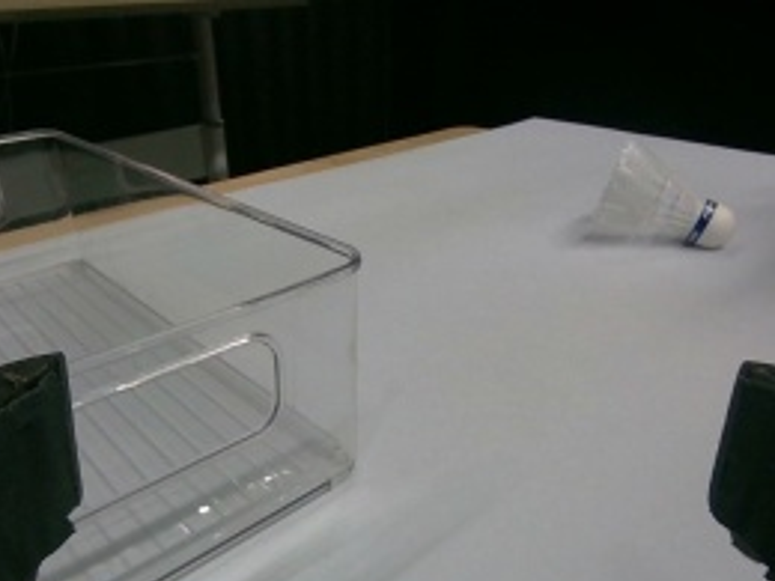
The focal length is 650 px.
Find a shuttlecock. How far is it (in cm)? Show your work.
Position in the image: (660, 207)
Endpoints: (606, 187), (723, 246)
Span in the image = √((723 − 606)² + (246 − 187)²) = 131 px
Actual span ≈ 7.8 cm
Distance = focal length × actual span / span in the image = 650 × 7.8 / 131 = 38.7 cm
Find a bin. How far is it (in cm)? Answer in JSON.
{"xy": [168, 406], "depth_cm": 25.4}
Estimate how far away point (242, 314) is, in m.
0.16
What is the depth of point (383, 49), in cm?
209.8
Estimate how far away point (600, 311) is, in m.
0.32
